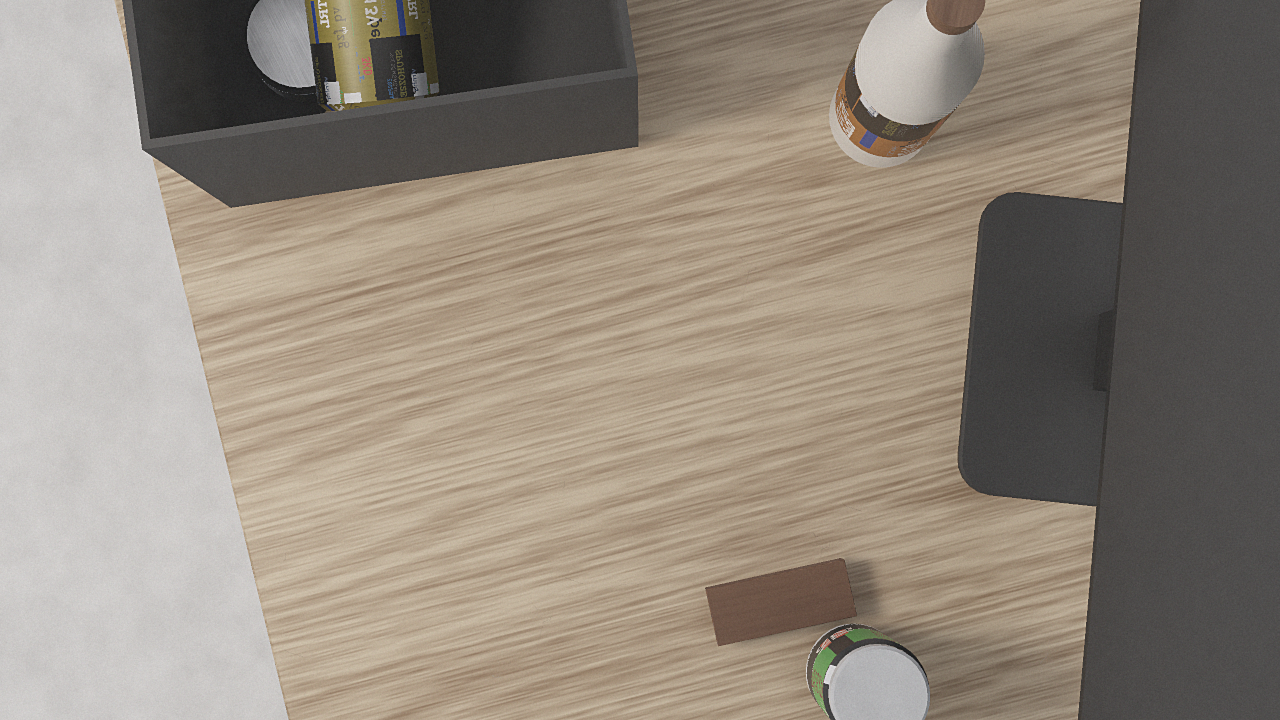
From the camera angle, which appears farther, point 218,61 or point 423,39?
point 218,61

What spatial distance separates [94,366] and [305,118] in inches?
44.31

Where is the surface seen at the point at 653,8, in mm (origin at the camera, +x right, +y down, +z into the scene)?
(10, -258, 1242)

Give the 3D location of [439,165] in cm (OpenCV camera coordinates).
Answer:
(-14.1, -13.7, 119.3)

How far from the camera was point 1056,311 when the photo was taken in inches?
47.89

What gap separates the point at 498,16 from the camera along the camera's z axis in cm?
123.8

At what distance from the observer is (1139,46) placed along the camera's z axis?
3.768 ft

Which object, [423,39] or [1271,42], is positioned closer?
[1271,42]

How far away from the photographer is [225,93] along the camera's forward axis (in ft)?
4.05

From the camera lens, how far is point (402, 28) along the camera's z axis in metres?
1.13

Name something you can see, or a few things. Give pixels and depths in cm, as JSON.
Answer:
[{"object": "monitor", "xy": [1157, 372], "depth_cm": 102.8}, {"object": "jar", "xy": [371, 52], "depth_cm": 112.5}]

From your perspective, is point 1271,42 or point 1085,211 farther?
point 1085,211

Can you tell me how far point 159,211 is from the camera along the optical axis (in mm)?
2045

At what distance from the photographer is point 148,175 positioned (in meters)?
2.05

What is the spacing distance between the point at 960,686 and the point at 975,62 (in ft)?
1.48

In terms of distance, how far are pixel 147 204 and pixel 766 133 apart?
1.06 meters

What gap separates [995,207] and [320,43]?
0.49 metres

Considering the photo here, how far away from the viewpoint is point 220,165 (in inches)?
42.80
